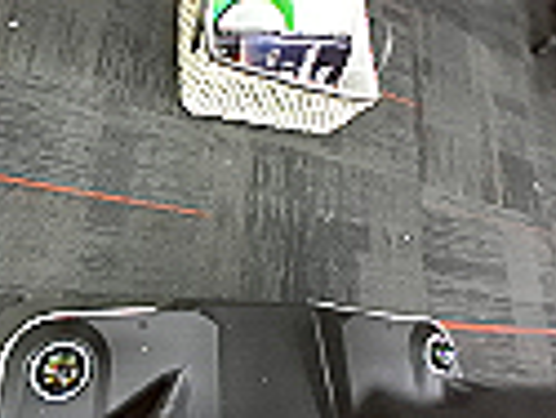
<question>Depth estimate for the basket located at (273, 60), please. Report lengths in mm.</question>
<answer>738 mm</answer>
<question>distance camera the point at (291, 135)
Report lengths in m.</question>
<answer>0.964 m</answer>
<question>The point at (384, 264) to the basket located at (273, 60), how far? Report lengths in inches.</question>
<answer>22.8 in</answer>
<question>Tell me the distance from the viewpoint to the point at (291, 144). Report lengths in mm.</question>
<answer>957 mm</answer>
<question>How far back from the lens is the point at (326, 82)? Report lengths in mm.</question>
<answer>812 mm</answer>
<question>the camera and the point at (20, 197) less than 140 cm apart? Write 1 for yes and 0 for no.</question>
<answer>1</answer>
